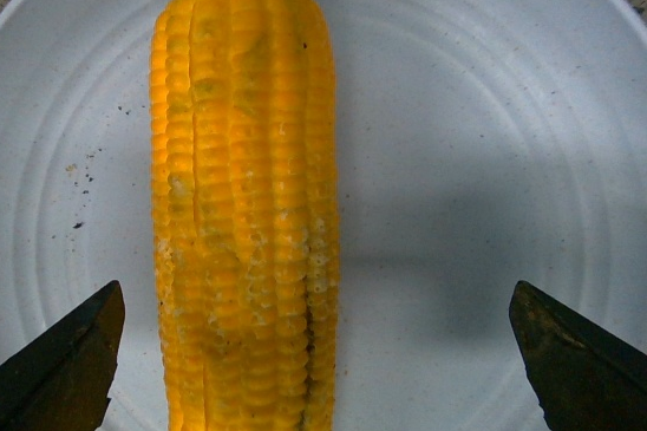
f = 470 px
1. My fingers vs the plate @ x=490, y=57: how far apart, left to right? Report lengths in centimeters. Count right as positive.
6
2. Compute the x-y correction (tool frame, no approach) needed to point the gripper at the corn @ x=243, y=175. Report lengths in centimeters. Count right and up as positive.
[-1, 2]
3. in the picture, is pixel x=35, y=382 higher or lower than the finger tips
lower
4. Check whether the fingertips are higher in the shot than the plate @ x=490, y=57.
no
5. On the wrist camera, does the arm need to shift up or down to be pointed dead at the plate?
up
